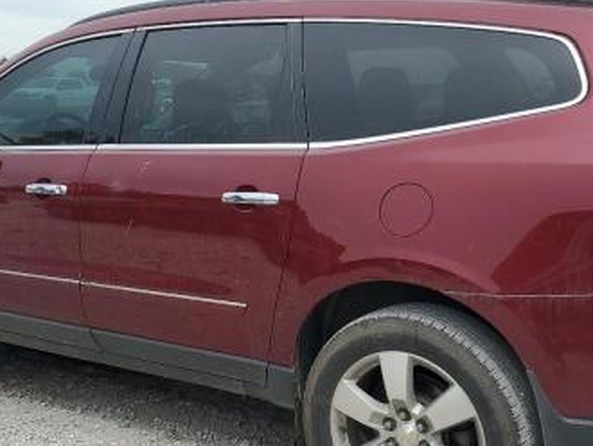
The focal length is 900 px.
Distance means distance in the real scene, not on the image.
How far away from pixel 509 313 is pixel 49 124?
2.23 m

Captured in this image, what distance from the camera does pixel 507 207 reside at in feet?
8.37

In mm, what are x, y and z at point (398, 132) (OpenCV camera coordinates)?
(323, -287, 2865)

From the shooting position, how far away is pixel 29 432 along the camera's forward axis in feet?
12.7

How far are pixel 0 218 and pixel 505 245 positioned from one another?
7.65 ft

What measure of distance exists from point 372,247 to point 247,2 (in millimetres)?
1191

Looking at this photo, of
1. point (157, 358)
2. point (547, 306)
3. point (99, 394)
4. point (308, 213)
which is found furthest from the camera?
point (99, 394)

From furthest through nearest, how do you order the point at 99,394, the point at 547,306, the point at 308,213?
the point at 99,394 > the point at 308,213 > the point at 547,306

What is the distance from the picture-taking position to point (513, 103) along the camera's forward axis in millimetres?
2690

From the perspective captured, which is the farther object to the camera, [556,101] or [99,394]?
[99,394]

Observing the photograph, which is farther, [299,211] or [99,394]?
[99,394]

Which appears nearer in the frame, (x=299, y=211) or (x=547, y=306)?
(x=547, y=306)

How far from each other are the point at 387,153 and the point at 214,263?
2.59 ft

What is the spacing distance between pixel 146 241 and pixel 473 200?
1360mm

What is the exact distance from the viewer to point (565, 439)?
256 cm

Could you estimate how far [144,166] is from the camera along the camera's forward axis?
3.45 m

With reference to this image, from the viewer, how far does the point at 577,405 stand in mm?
2520

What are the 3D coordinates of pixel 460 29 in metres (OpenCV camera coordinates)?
(0.52, -0.61, 2.87)

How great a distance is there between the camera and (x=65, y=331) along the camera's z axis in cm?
381

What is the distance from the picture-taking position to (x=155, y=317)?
3.47 m

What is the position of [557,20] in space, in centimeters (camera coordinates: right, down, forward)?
(79, -61, 271)

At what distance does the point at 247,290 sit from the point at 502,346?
0.95 m

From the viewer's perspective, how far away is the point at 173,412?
410 cm
